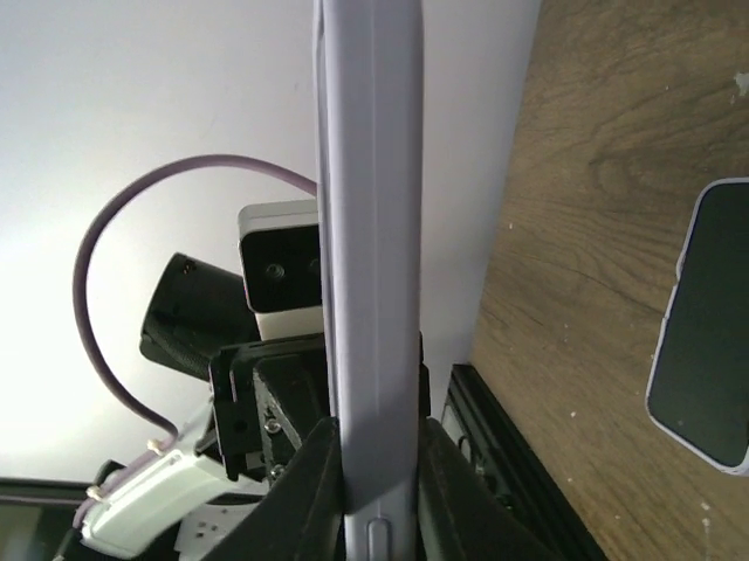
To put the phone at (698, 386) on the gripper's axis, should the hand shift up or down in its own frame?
down

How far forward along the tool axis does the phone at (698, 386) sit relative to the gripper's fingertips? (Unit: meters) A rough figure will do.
approx. 0.14m

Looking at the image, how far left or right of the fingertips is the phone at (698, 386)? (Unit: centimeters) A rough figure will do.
18cm right

